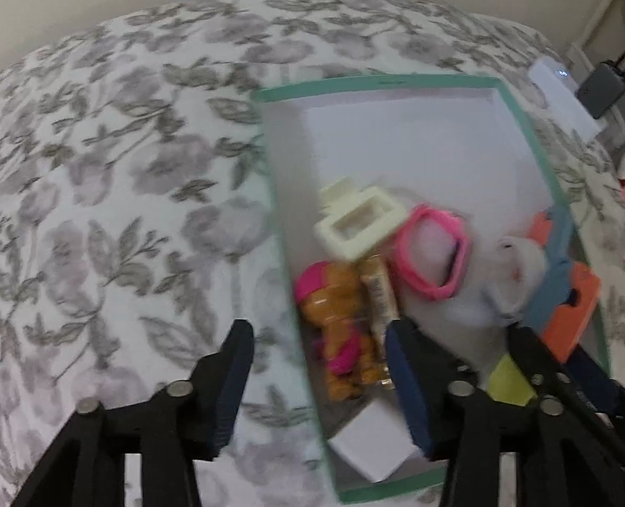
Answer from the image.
The spot at pixel [213, 175] sits 24.1 cm from the camera.
From the spot at pixel [263, 275] to the spot at pixel [55, 322] it is 18.9 cm.
The distance between the lens and the spot at pixel [263, 275] is 21.8 cm.
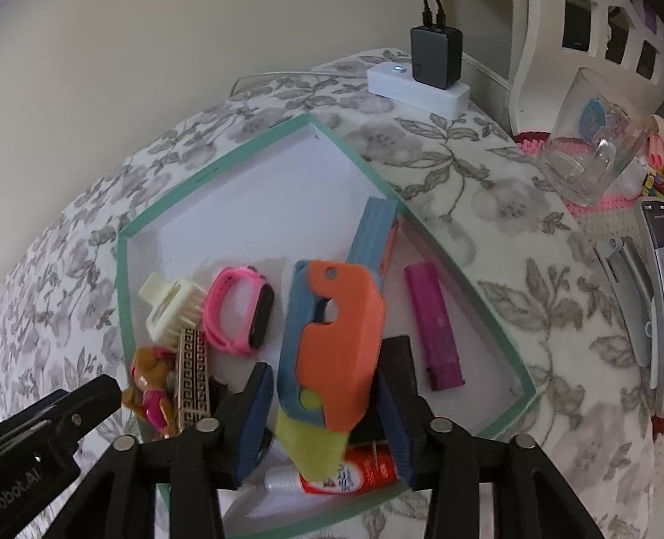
The spot at pixel [161, 81] sits 34.0 cm from the camera.
From the spot at pixel [509, 172] to the spot at pixel [435, 212] it is 9.2 cm.
The distance between the lens and the spot at pixel [166, 201] is 25.3 cm.
